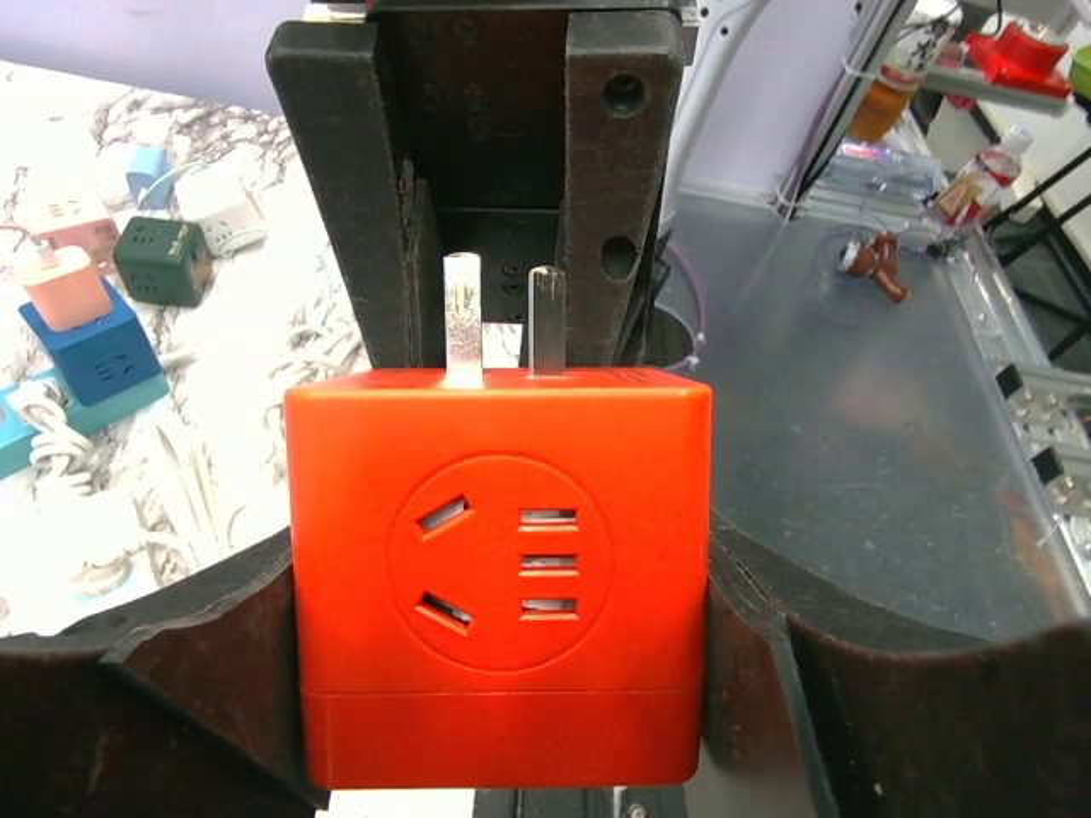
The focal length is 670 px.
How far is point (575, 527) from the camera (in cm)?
9.1
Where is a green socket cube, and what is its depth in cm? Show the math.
Pixel: (161, 254)
Edges: (157, 304), (167, 221)
Span in the image = √((167 - 157)² + (304 - 221)²) = 84 px
Real span ≈ 7.3 cm
Distance from the camera = focal length · real span / span in the image = 670 · 7.3 / 84 = 58.2 cm
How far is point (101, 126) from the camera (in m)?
0.720
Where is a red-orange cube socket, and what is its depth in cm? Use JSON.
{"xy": [502, 537], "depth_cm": 9.0}
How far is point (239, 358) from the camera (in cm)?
57.9
